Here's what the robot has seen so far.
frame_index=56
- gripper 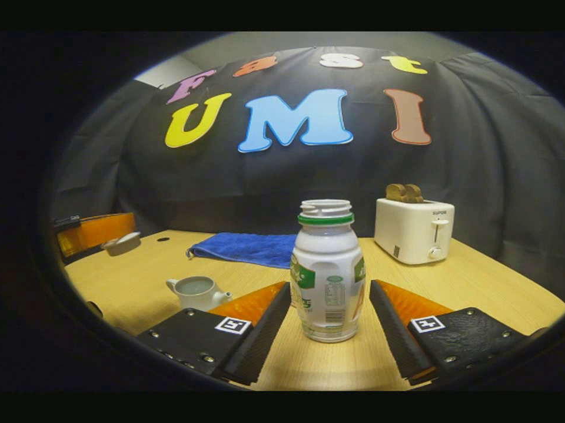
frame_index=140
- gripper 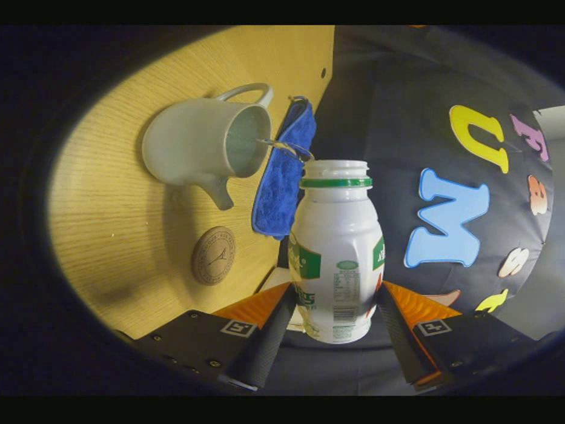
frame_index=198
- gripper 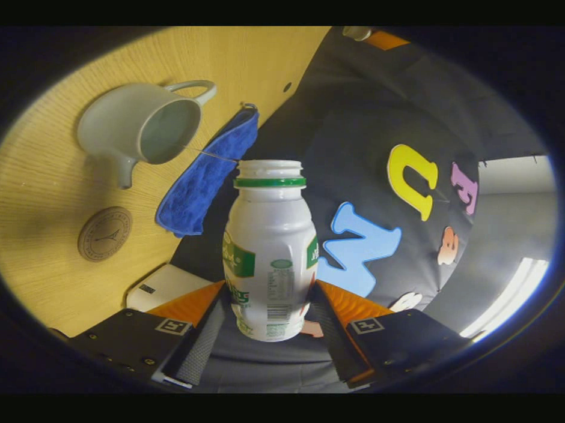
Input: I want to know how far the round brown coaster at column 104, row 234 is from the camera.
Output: About 144 millimeters.
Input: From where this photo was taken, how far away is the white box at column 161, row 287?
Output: Looks like 308 millimeters.
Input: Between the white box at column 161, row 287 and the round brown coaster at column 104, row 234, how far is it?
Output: About 237 millimeters, straight-line.
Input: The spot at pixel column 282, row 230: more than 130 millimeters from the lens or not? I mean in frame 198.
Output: no
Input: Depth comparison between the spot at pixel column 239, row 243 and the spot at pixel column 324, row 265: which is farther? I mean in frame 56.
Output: The spot at pixel column 239, row 243 lies farther out.
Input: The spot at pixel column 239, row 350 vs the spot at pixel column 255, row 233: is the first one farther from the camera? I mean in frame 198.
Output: yes
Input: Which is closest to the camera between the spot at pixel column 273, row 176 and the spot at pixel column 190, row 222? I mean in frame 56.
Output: The spot at pixel column 273, row 176 is the nearer one.
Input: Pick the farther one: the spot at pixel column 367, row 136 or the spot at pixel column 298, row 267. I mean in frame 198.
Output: The spot at pixel column 367, row 136 sits farther back.
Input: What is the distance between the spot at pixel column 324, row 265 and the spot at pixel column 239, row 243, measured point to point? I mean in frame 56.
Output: roughly 422 millimeters
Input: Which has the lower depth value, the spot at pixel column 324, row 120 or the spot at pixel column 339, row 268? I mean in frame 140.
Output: Closer: the spot at pixel column 339, row 268
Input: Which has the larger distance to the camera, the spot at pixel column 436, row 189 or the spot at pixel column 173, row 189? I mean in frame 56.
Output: The spot at pixel column 173, row 189, by depth.
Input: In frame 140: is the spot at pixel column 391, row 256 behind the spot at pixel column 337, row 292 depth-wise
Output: yes
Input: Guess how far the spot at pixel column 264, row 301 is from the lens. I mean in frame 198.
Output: It's about 106 millimeters away.
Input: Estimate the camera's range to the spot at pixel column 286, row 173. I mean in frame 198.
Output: 101 millimeters or so.
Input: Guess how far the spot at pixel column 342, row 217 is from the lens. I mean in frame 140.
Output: I'd say 95 millimeters.
